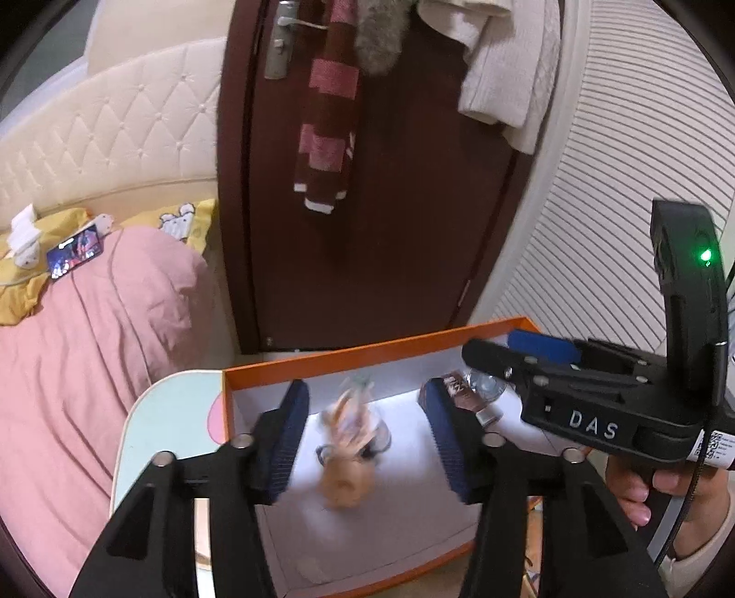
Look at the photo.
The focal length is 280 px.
which is nearer, the pale green table at pixel (170, 414) or the dark wooden door at pixel (390, 230)
A. the dark wooden door
B. the pale green table
Answer: B.
In the actual world, the pale green table at pixel (170, 414) is how far from the surface at (330, 150)?
A. 49.5 centimeters
B. 31.5 centimeters
C. 12.7 centimeters
D. 20.0 centimeters
Answer: A.
Please tell me the depth of the surface at (343, 131) as seen from the camera.
A. 45.8 centimeters
B. 23.7 centimeters
Answer: A.
Can you see whether the surface at (559, 161) or the surface at (302, 520) is farther from the camera?
A. the surface at (559, 161)
B. the surface at (302, 520)
Answer: A.
What's the spatial distance between the surface at (302, 520) and the dark wooden door at pixel (390, 230)?
A. 18.3 centimeters
B. 35.0 centimeters
C. 66.9 centimeters
Answer: C.
Would you say the surface at (501, 152) or the surface at (205, 152) is farther from the camera?
A. the surface at (501, 152)
B. the surface at (205, 152)
Answer: A.
